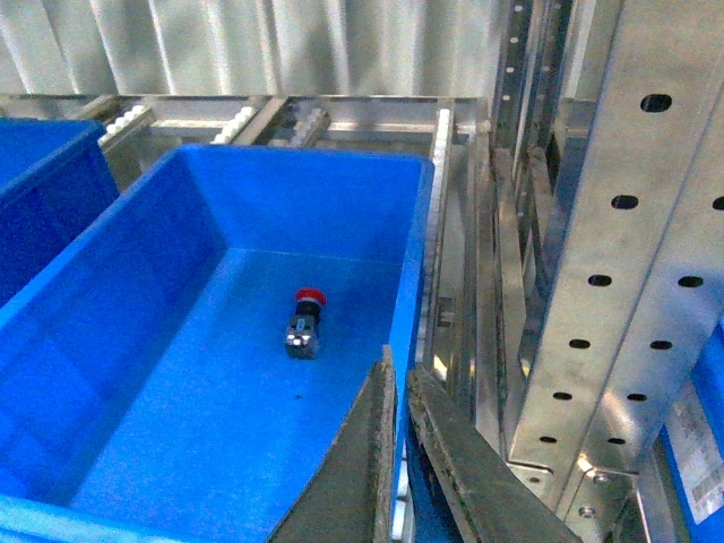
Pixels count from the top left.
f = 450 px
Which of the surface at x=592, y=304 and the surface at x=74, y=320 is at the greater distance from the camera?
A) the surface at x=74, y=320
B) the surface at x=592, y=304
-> A) the surface at x=74, y=320
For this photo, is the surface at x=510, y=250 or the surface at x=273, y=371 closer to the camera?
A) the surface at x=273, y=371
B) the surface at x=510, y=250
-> A) the surface at x=273, y=371
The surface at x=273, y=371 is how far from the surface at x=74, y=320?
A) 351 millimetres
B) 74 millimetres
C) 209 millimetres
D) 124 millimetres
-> C) 209 millimetres
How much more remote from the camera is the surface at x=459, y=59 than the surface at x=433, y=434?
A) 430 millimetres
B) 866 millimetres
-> B) 866 millimetres
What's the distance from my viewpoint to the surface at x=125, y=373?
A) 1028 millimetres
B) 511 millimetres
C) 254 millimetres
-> B) 511 millimetres
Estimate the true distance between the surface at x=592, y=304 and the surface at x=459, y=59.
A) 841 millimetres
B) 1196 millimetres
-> A) 841 millimetres
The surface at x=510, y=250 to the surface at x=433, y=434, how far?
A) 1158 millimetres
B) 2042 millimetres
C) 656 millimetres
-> C) 656 millimetres
